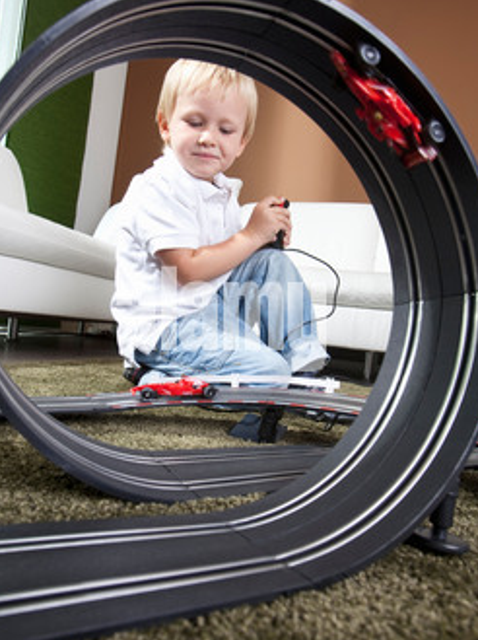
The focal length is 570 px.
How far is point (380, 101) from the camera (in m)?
0.478
